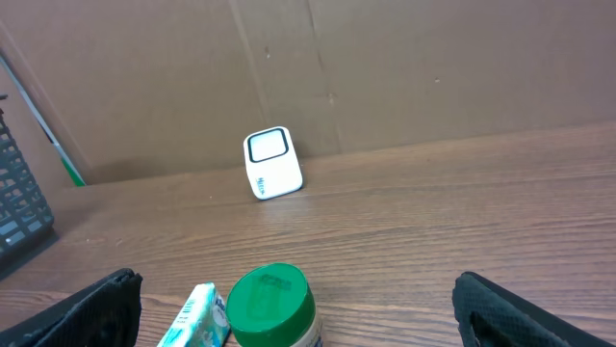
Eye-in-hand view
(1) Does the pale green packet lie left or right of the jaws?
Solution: left
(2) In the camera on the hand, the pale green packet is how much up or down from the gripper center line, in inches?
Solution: down: 6.6 inches
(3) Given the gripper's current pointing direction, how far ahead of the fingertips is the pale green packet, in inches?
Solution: 4.8 inches
